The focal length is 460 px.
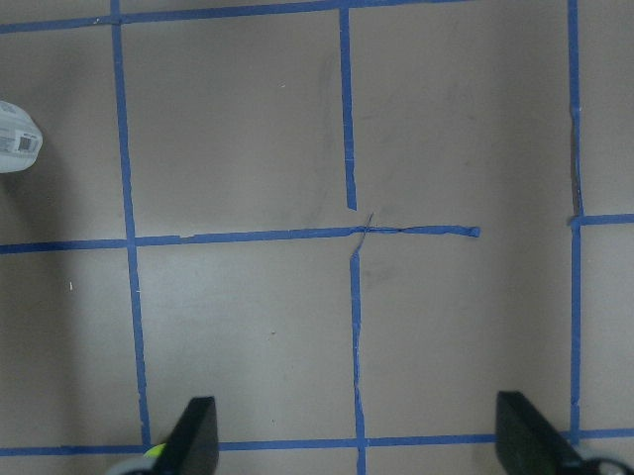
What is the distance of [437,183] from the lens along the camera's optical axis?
49.1cm

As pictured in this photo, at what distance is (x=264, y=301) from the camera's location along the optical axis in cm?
50.6

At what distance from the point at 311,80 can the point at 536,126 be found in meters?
0.241

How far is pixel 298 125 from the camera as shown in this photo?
1.609ft

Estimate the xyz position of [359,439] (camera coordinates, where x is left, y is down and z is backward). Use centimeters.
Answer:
(-4.6, 22.5, -51.5)

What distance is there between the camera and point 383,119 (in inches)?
19.18

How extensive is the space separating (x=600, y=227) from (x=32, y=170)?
618 mm

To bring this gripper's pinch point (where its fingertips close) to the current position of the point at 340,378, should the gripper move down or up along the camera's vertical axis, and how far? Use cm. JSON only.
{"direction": "down", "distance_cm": 9.7}

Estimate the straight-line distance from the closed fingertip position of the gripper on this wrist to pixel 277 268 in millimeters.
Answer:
348

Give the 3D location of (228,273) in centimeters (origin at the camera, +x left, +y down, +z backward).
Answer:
(9.9, 3.8, -50.5)

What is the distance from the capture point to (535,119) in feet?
1.582

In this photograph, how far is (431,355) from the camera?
505 millimetres

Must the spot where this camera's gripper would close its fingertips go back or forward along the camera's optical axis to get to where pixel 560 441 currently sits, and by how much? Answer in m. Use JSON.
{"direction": "back", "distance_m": 0.047}

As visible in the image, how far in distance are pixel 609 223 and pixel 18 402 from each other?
68.6 cm

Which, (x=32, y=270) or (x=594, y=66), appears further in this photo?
(x=32, y=270)

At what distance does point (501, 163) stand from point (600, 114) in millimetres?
114

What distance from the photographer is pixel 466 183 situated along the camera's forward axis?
0.490 meters

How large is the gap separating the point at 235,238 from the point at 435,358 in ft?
0.839

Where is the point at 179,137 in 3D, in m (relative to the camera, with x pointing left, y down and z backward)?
(0.149, -0.110, -0.495)

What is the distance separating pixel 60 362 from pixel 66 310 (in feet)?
0.201

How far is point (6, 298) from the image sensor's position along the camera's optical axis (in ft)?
1.691

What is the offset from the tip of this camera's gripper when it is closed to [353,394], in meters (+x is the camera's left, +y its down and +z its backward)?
(-0.027, 0.115, -0.351)

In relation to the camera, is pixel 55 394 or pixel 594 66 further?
pixel 55 394

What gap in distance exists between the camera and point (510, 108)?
0.482 metres
